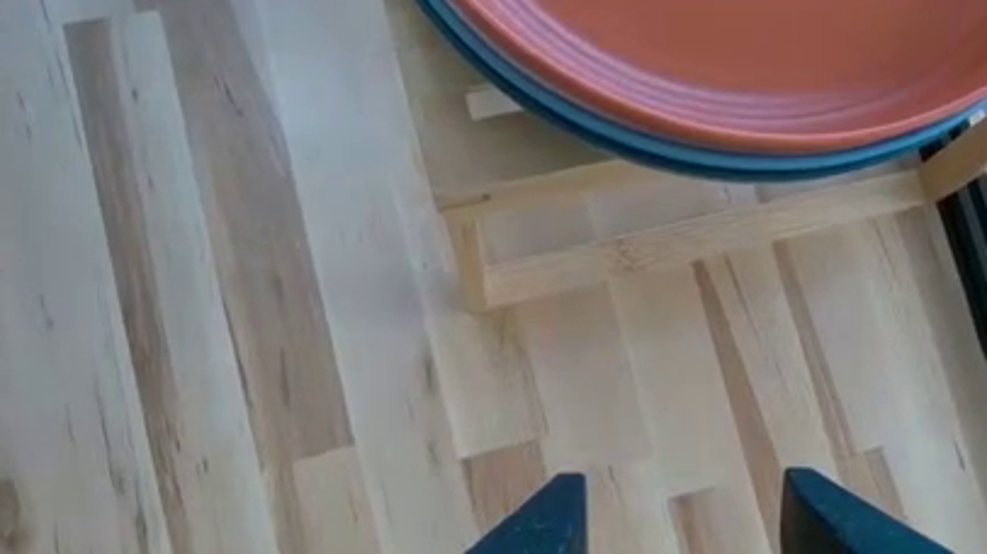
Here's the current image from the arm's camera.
* **the blue plate seen at (628, 142) forward distance from tips along the gripper's axis:** 9.5 cm
* **the terracotta plate seen at (762, 42) depth along approach from the fingertips:** 11.8 cm
* **TCP lateral offset to the terracotta plate seen at (762, 42):** 2.7 cm to the right
* **sideways offset of the blue plate seen at (628, 142) from fingertips:** 0.7 cm to the left
* **Wrist image vertical direction from the tool axis for the blue plate seen at (628, 142):** up
